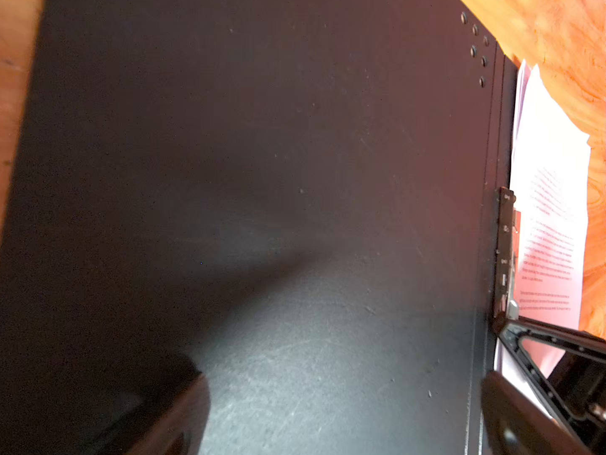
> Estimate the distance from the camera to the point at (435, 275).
Approx. 6.7 inches
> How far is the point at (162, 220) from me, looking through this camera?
Approx. 3.9 inches
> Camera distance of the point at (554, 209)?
Approx. 10.8 inches
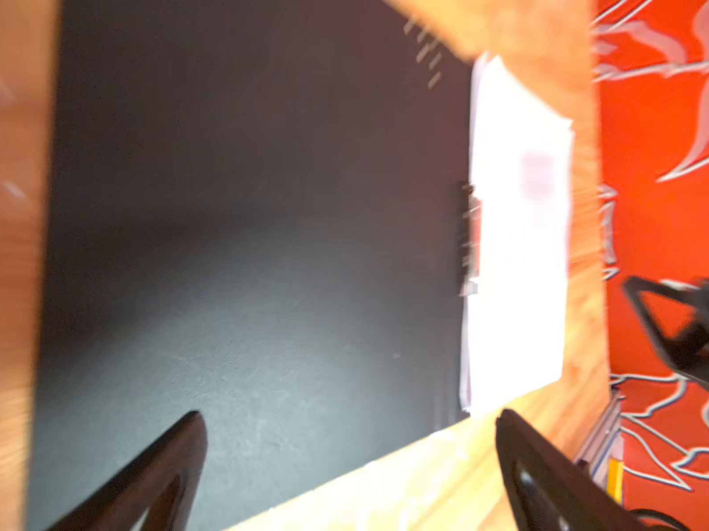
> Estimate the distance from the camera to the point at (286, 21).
Approx. 6.4 inches
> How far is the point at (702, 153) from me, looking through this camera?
Approx. 18.4 inches
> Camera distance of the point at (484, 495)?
Approx. 11.9 inches
